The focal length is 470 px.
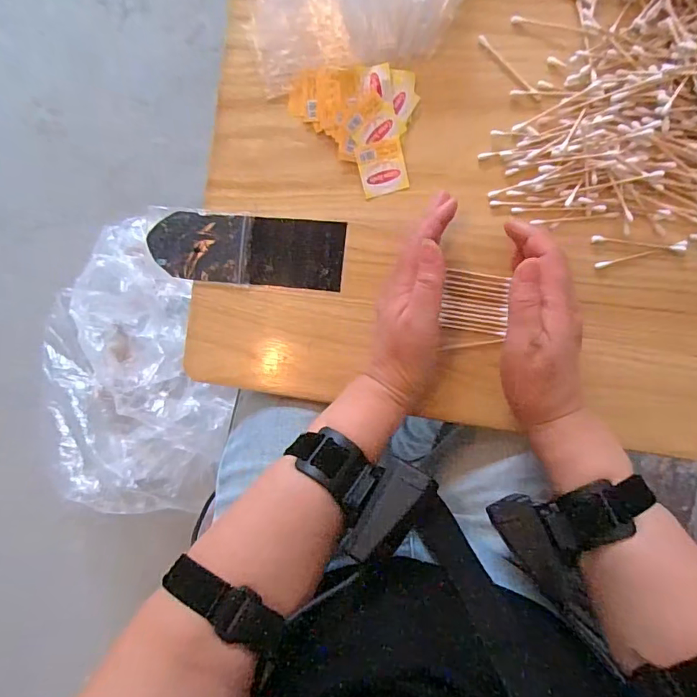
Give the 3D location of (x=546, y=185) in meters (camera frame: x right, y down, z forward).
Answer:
(0.160, -0.132, 0.378)

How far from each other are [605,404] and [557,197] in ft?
0.562

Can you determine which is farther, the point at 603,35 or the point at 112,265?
the point at 112,265

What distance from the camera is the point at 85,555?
96.7 centimetres

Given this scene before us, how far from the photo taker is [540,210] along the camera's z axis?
382 mm

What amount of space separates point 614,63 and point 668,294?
188 mm

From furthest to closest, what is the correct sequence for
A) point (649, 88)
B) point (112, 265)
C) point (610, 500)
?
point (112, 265), point (649, 88), point (610, 500)

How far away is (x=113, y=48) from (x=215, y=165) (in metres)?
0.707

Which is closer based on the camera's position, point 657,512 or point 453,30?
point 657,512

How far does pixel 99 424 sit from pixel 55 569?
350mm

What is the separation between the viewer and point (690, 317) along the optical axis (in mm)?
380

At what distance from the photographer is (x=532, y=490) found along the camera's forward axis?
0.395m

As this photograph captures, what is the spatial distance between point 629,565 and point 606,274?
219 mm

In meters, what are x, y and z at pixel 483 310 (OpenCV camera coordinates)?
(0.115, -0.032, 0.397)

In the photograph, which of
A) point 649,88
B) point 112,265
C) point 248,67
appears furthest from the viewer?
point 112,265

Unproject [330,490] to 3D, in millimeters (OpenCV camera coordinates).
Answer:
(-12, 94, 308)

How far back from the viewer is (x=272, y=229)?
0.419 meters

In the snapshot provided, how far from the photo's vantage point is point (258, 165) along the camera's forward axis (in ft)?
1.362

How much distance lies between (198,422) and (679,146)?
27.90 inches

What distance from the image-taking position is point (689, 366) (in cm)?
38.0

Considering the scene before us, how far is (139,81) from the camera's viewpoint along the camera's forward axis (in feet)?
2.925

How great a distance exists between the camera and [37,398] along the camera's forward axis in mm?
982

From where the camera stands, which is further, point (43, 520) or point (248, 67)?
point (43, 520)
